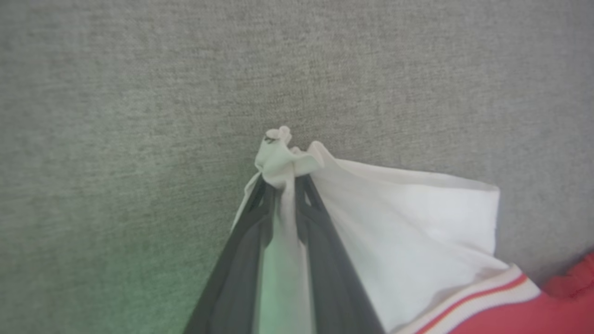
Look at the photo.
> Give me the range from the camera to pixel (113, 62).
I'd estimate 7.9 cm.
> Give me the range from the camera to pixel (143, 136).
I'd estimate 8.2 cm.
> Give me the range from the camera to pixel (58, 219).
I'd estimate 7.6 cm.
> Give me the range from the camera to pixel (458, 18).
I'd estimate 10.7 cm.
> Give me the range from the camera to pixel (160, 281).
I'd estimate 8.4 cm.
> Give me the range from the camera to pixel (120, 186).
I'd estimate 8.1 cm.
